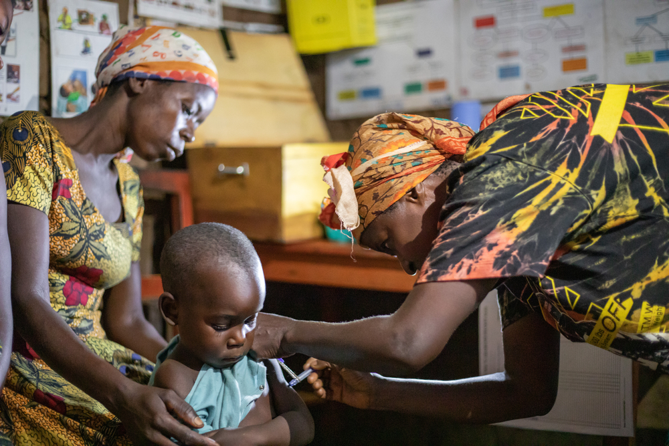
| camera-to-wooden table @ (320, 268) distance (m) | 2.54 |
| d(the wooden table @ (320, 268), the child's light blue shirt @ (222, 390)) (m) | 0.93 |
